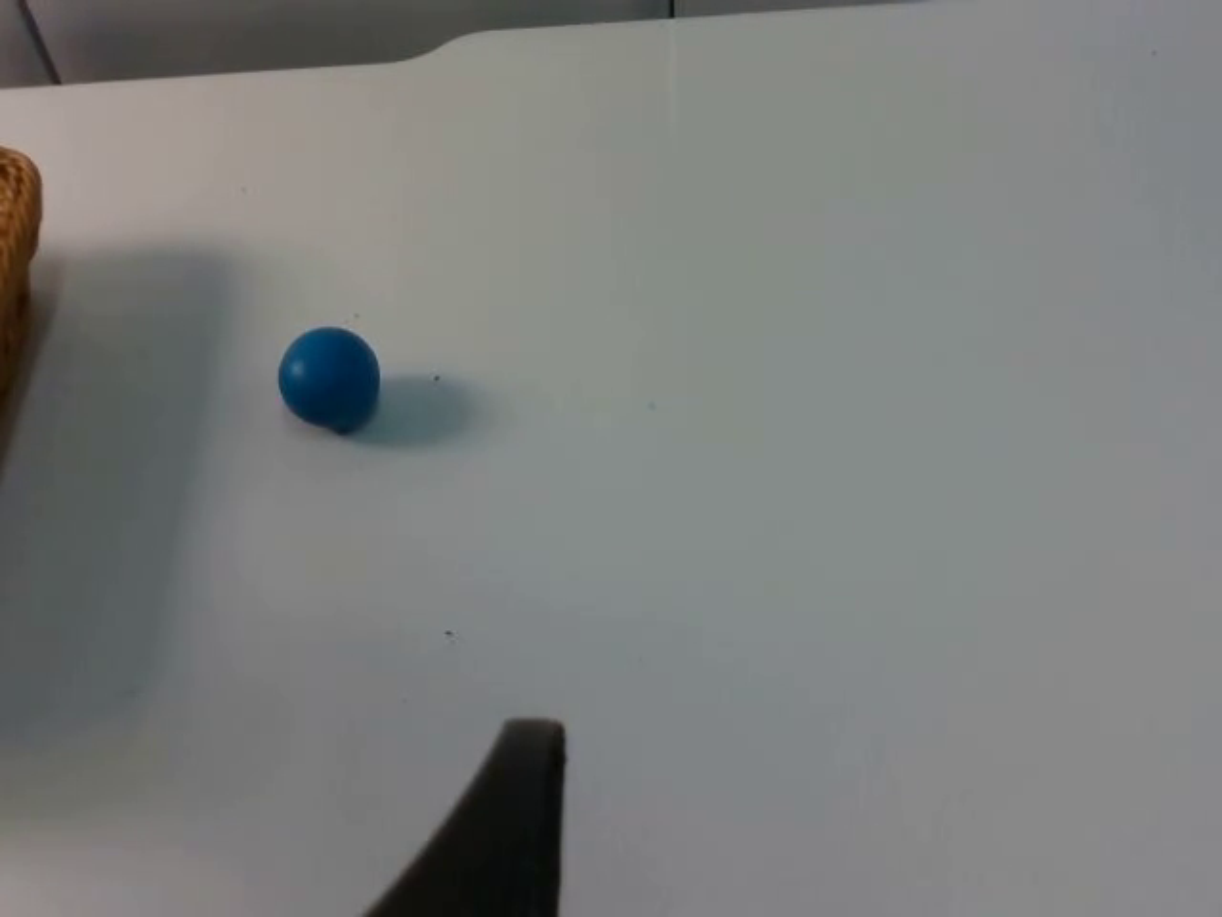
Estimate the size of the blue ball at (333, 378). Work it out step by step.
Real span ≈ 4.1 cm
Opposite edges: (281, 361), (377, 393)
Span in the image = sqrt((377 - 281)^2 + (393 - 361)^2) = 101 px
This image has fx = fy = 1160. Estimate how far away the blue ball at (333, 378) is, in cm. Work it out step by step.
Distance from the camera = focal length * real span / span in the image = 1160 * 4.1 / 101 = 47.1 cm
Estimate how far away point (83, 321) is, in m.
0.566
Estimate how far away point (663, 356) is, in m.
0.541
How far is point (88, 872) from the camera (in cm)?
39.2
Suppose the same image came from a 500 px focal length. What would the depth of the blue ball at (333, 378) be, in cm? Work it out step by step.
Distance from the camera = focal length * real span / span in the image = 500 * 4.1 / 101 = 20.3 cm
